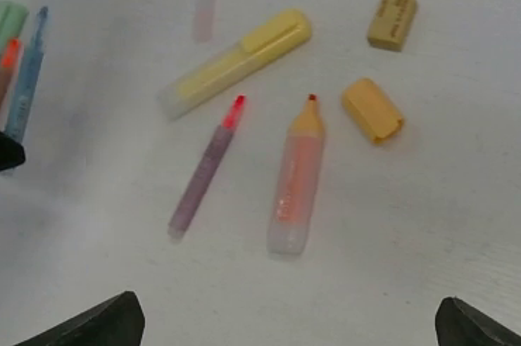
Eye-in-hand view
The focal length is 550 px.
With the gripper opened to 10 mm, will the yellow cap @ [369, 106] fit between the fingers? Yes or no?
No

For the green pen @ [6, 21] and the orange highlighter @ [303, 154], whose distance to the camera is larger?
green pen

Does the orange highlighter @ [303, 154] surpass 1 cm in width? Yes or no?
Yes

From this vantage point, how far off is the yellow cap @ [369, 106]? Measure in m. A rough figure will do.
0.33

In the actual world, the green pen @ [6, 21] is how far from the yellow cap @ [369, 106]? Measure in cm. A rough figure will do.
33

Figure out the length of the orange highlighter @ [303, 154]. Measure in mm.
105

